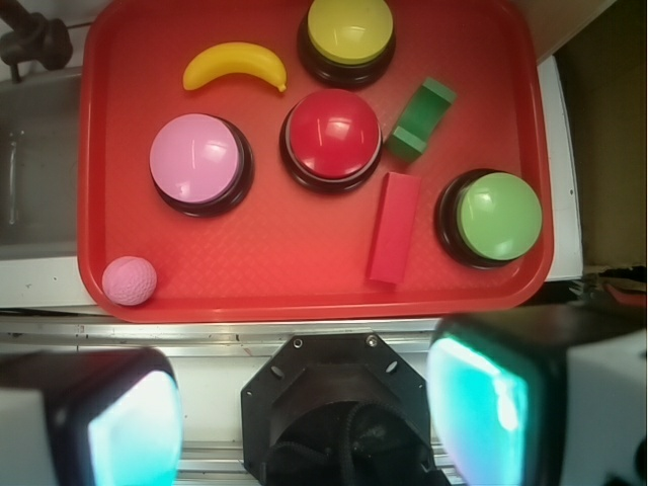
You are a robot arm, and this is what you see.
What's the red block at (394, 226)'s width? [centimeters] approx. 3.2 cm
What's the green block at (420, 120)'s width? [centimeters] approx. 3.2 cm
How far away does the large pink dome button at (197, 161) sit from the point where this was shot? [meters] approx. 0.264 m
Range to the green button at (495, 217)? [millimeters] approx. 272 mm
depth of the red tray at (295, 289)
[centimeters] approx. 29.8 cm
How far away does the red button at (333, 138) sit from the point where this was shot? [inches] approx. 10.6 in
